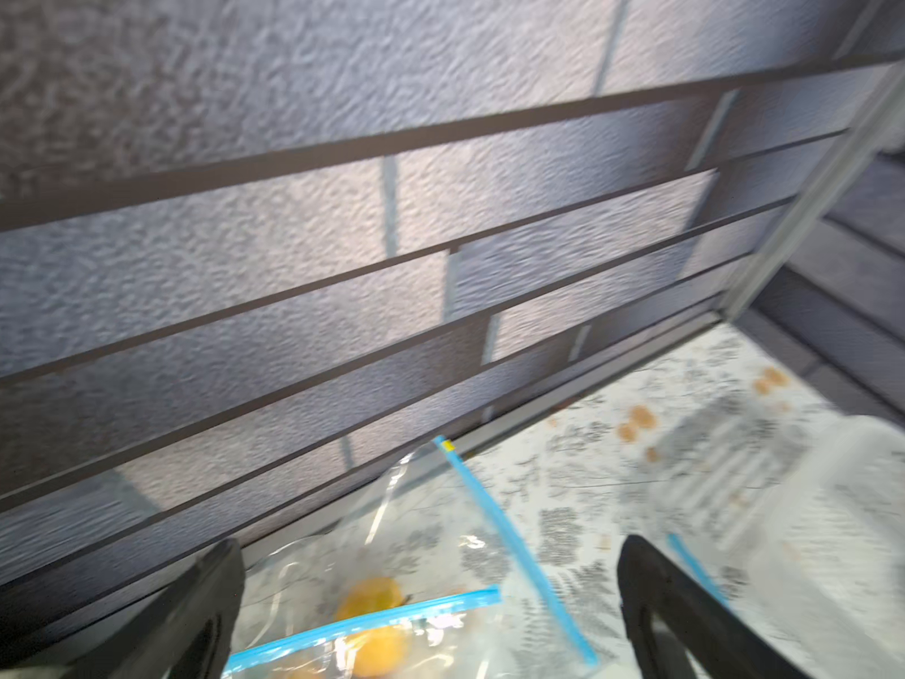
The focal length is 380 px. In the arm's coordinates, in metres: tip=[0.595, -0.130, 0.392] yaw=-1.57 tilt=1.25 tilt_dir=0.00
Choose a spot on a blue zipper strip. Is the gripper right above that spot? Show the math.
Blue zipper strip: at (486, 597)
Going straight down, the gripper lands: below the image
Error right in the image ≈ 0.060 m
Error up in the image ≈ 0.058 m
Image right, in the arm's axes = (cos(yaw), sin(yaw)) = (cos(-1.57), sin(-1.57)) = (0.001, -1.000)
Image up, in the arm's axes = (-sin(yaw), cos(yaw)) = (1.000, 0.001)
Move = error right × image right + error up × image up = 0.060 × (0.001, -1.000) + 0.058 × (1.000, 0.001) = (0.058, -0.060) m
Goal = tip + move = (0.595, -0.130) + (0.058, -0.060) = (0.653, -0.190) m
Distance to move = √(0.058² + (-0.060)²) = 0.083 m
Lined up (within 0.02 m)? 0.083 ≥ 0.02, so no
